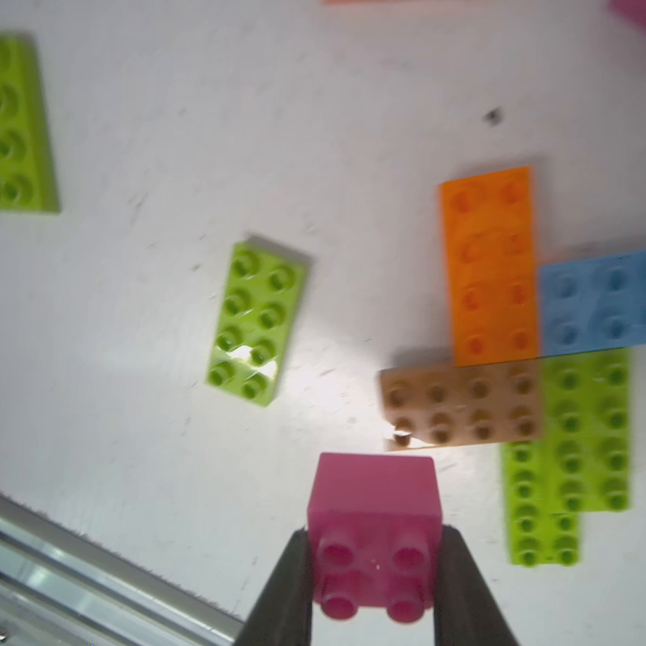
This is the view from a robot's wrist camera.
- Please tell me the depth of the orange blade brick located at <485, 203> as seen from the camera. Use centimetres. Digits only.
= 13.3
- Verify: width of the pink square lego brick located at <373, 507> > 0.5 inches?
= Yes
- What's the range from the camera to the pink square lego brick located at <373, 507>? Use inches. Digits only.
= 3.3
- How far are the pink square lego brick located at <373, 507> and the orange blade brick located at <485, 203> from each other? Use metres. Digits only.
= 0.106
